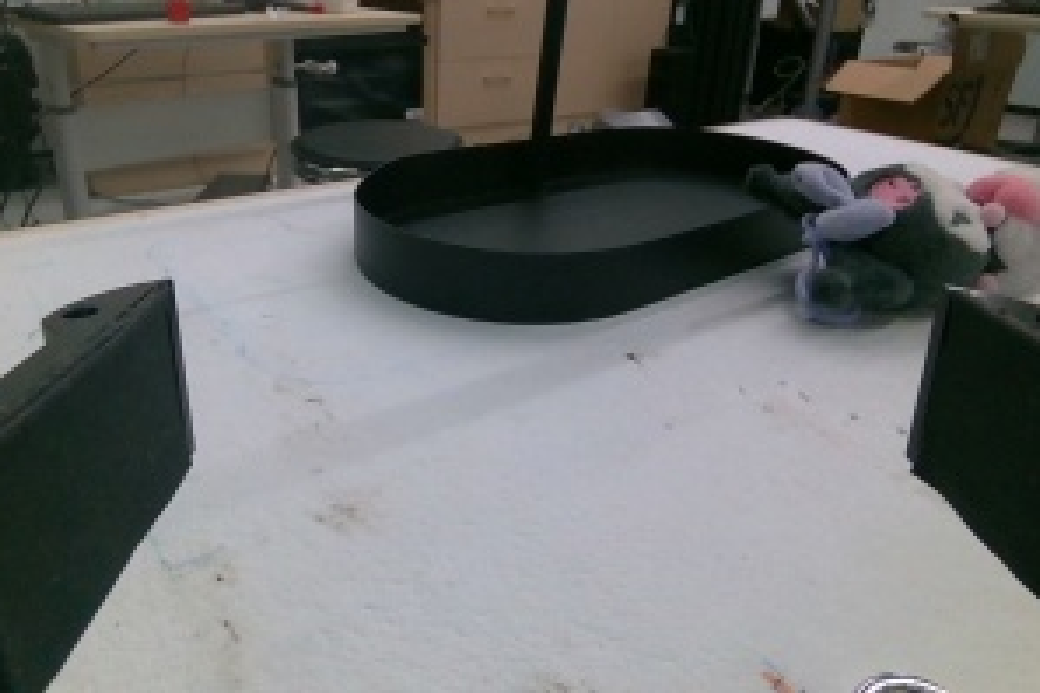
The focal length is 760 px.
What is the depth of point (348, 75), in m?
2.828
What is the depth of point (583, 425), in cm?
23.3
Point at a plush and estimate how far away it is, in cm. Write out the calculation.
Position in the image: (912, 236)
Edges: (915, 166), (915, 306)
Size in pixels = 306 - 166 = 140 px
Physical size: about 5.8 cm
Distance = focal length * physical size / size in pixels = 760 * 5.8 / 140 = 31.5 cm
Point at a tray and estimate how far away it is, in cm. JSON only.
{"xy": [569, 229], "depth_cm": 40.1}
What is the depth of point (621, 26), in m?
3.410
